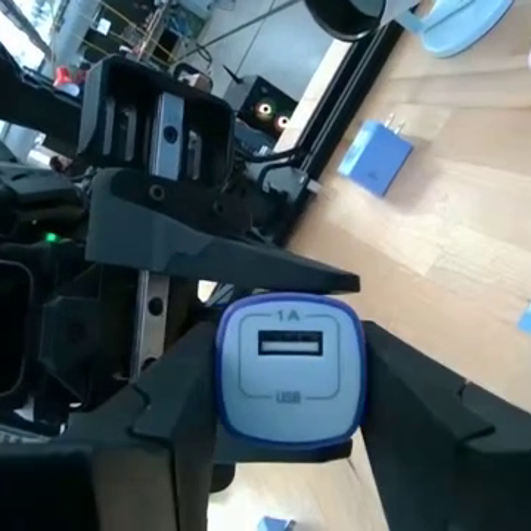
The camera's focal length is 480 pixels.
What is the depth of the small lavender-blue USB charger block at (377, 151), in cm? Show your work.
Real span ~ 5.6 cm
Edges: (358, 184), (391, 130)
Apparent span = sqrt((391 - 358)**2 + (184 - 130)**2) = 63 px
Distance = focal length * real span / apparent span = 480 * 5.6 / 63 = 42.7 cm
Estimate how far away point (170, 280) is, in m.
0.17
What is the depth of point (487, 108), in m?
0.38
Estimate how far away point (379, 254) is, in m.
0.42
